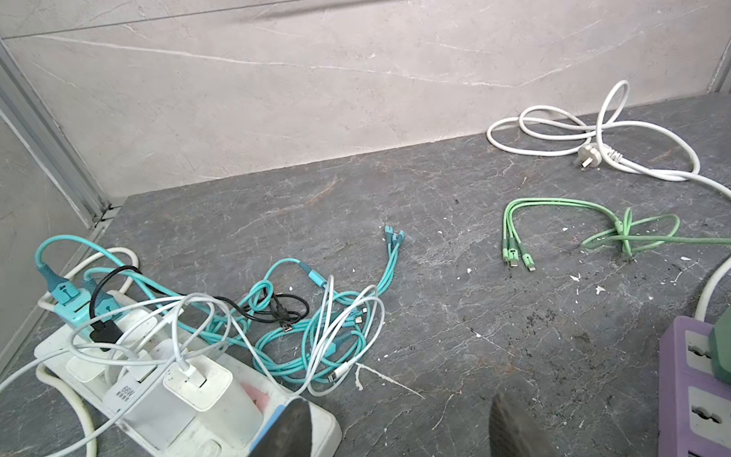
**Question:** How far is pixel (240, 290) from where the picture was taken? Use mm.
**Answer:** 418 mm

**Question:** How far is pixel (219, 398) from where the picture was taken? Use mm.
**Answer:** 229 mm

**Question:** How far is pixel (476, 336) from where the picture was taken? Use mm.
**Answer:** 323 mm

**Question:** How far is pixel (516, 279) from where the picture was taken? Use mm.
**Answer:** 363 mm

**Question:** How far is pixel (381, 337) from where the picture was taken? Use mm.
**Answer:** 340 mm

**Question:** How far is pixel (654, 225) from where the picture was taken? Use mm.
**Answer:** 385 mm

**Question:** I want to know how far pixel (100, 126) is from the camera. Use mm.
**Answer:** 578 mm

